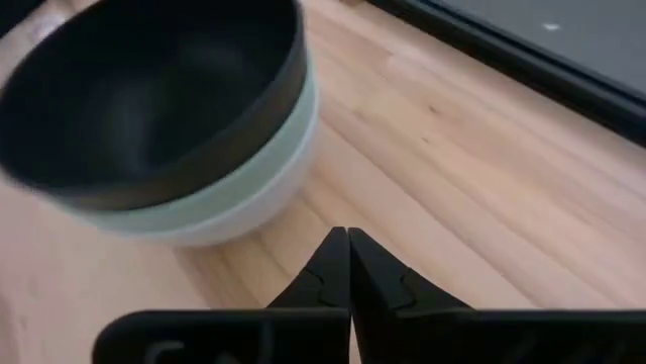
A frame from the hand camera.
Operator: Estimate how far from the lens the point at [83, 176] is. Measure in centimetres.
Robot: 17.3 cm from the camera.
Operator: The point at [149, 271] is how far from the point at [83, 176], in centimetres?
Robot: Somewhere around 7.8 cm.
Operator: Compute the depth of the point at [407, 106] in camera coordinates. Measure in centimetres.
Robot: 25.5 cm.
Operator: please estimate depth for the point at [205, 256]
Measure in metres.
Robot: Somewhere near 0.217 m.
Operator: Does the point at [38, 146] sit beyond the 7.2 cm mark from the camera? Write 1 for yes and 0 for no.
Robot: 1
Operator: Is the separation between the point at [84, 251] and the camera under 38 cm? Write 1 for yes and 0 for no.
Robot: 1
